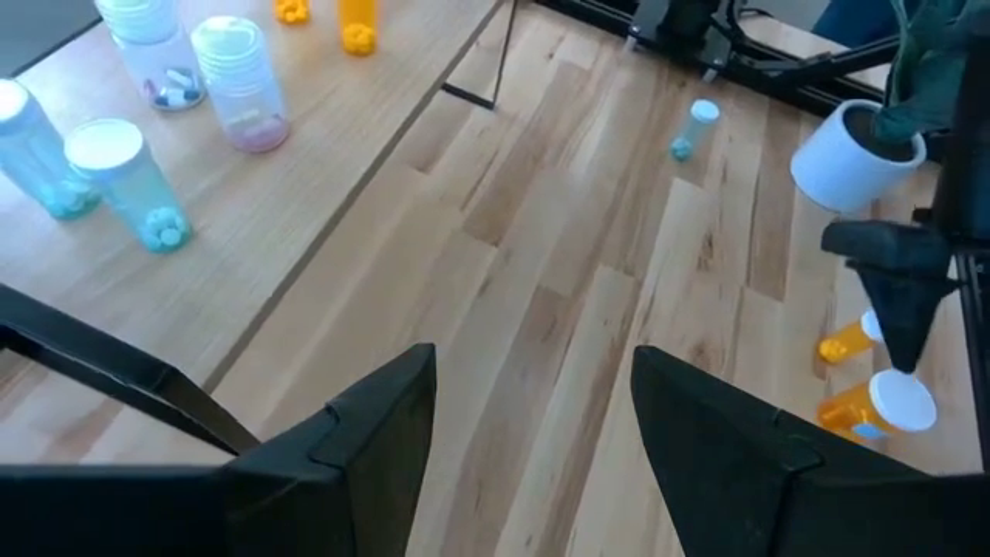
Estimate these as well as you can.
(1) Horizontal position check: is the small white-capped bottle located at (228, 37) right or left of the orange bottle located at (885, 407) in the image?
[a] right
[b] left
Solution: [b] left
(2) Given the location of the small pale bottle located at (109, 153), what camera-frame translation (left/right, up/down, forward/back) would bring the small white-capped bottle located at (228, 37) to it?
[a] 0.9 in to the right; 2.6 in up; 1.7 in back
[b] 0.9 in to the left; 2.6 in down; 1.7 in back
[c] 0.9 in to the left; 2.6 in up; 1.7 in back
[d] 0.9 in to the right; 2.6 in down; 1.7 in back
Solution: [b] 0.9 in to the left; 2.6 in down; 1.7 in back
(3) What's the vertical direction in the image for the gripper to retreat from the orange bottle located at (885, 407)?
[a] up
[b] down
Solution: [a] up
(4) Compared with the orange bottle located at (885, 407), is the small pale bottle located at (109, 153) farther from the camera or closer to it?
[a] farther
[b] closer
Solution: [b] closer
